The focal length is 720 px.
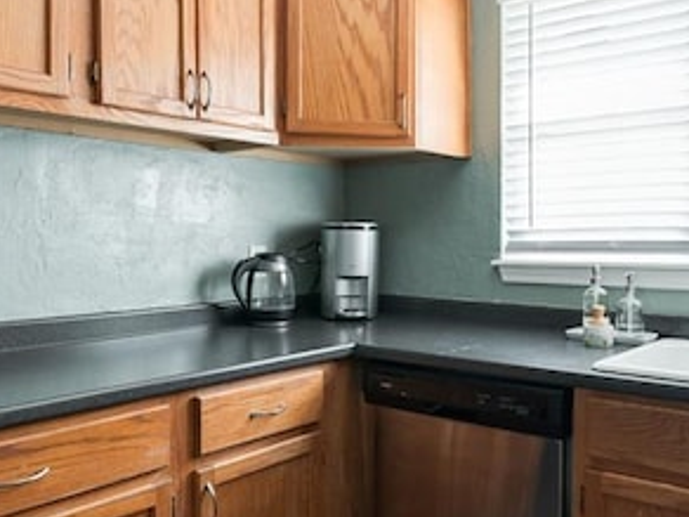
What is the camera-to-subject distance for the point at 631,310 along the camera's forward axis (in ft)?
6.82

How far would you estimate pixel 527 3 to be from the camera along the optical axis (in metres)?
2.43

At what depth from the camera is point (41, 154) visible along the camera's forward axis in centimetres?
216

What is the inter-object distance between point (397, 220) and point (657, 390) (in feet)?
4.81

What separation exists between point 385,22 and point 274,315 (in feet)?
3.45

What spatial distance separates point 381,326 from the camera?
246 cm

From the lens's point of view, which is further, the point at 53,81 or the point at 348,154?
the point at 348,154

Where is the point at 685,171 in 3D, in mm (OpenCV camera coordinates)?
(1039, -266, 2074)

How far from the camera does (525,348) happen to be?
6.51 feet

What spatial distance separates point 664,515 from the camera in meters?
1.52

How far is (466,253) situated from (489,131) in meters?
0.45

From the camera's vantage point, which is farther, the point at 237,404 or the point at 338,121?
the point at 338,121

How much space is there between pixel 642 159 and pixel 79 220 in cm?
172

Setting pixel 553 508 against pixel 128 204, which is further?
pixel 128 204

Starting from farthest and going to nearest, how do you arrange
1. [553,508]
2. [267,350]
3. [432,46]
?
1. [432,46]
2. [267,350]
3. [553,508]

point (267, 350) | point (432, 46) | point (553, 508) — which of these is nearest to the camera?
point (553, 508)

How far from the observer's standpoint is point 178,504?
172 cm

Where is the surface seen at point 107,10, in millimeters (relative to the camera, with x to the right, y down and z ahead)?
(-587, -628, 1908)

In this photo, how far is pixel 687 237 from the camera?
2.08 m

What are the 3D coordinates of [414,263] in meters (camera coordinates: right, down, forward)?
(0.28, 0.02, 2.77)

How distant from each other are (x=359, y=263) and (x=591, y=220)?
0.83 metres

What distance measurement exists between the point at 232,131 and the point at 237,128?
0.06 feet

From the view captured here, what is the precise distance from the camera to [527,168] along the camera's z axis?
2467 millimetres
